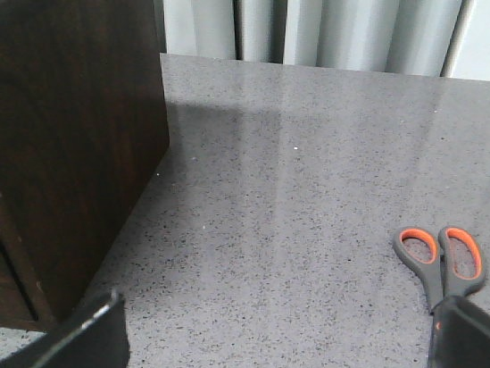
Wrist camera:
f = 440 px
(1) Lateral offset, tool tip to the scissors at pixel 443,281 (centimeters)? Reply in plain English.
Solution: The horizontal offset in the image from the tool tip to the scissors at pixel 443,281 is 12.9 cm to the right.
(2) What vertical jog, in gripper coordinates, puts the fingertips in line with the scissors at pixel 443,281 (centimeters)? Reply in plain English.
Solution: In the gripper's frame, the vertical correction needed to align with the scissors at pixel 443,281 is 11.5 cm down.
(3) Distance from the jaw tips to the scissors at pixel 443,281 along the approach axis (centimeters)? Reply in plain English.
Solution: In the gripper's forward direction, the gap from the tips to the scissors at pixel 443,281 measures 21.5 cm.
